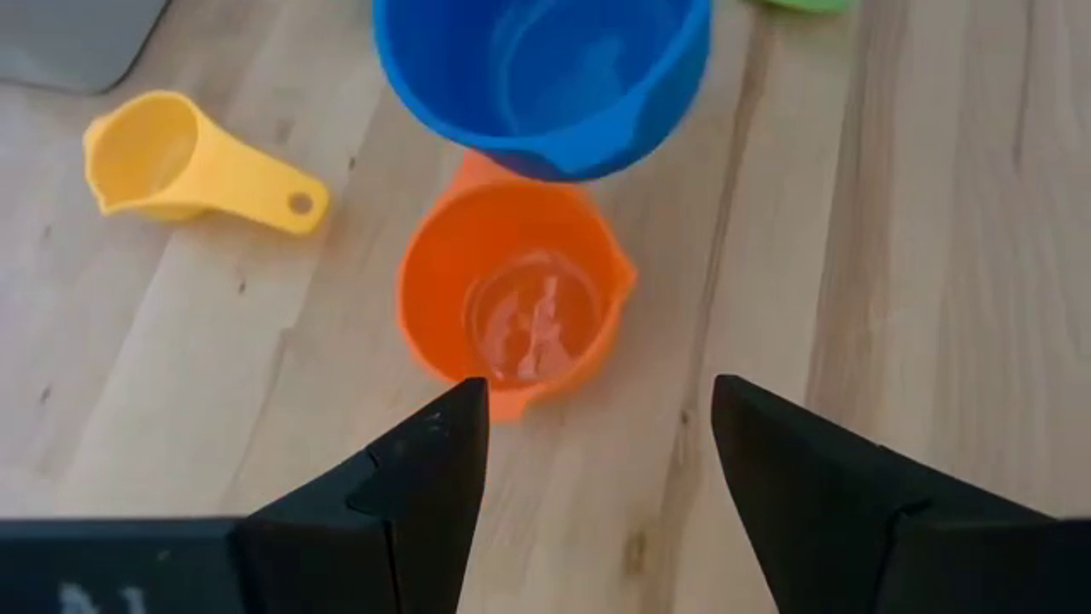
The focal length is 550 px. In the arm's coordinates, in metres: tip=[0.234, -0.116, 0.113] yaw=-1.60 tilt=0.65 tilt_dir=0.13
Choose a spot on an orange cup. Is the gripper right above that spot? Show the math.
Orange cup: pixel (517, 275)
Going straight down, the gripper lands at: (611, 446)
Error right in the image ≈ -0.039 m
Error up in the image ≈ 0.074 m
Image right, in the arm's axes = (cos(yaw), sin(yaw)) = (cos(-1.60), sin(-1.60)) = (-0.029, -1.000)
Image up, in the arm's axes = (-sin(yaw), cos(yaw)) = (1.000, -0.029)
Move = error right · image right + error up · image up = -0.039 · (-0.029, -1.000) + 0.074 · (1.000, -0.029) = (0.075, 0.037) m
Target = tip + move = (0.234, -0.116) + (0.075, 0.037) = (0.309, -0.079) m
Distance to move = √(0.075² + 0.037²) = 0.084 m
Lined up (within 0.02 m)? 0.084 ≥ 0.02, so no
